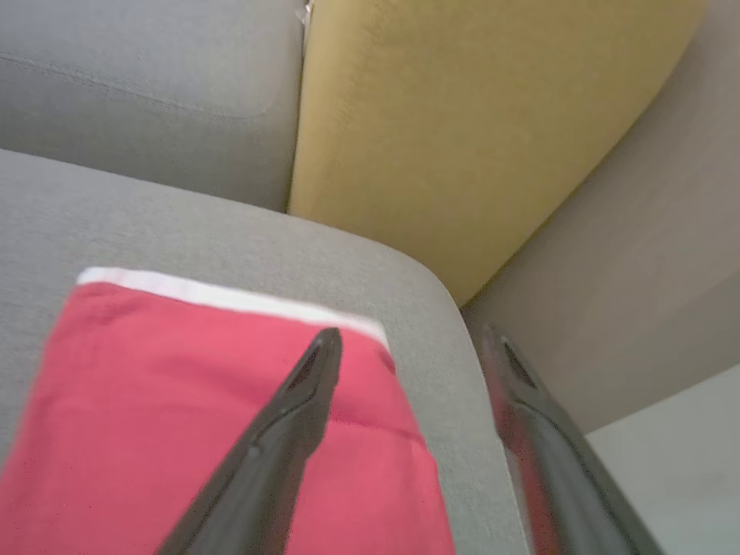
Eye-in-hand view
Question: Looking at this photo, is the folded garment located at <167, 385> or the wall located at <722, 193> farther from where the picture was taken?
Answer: the wall

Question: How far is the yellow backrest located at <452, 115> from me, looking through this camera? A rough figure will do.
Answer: 338 mm

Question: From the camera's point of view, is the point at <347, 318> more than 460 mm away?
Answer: no

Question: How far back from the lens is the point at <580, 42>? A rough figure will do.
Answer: 298 mm

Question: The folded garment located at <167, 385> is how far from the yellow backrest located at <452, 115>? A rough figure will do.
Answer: 298 mm

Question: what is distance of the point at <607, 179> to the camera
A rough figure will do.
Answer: 412 mm

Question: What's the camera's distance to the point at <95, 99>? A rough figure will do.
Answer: 390 mm

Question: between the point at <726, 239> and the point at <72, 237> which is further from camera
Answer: the point at <726, 239>

